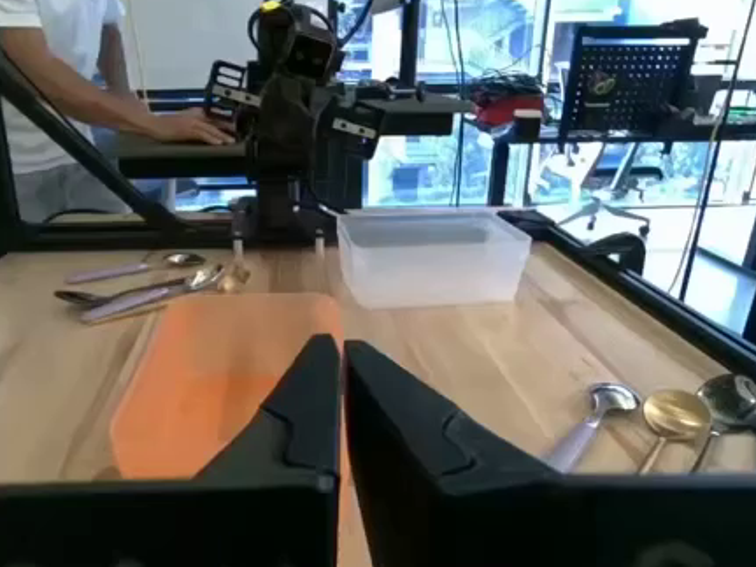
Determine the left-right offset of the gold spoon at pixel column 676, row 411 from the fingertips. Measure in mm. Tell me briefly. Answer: It comes to 248 millimeters right.
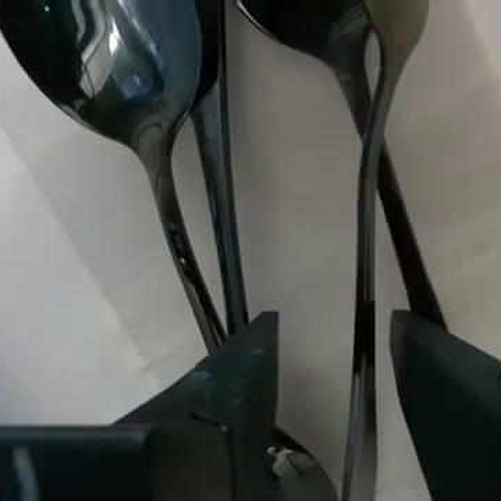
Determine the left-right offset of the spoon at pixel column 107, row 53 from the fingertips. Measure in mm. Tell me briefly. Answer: It comes to 44 millimeters left.
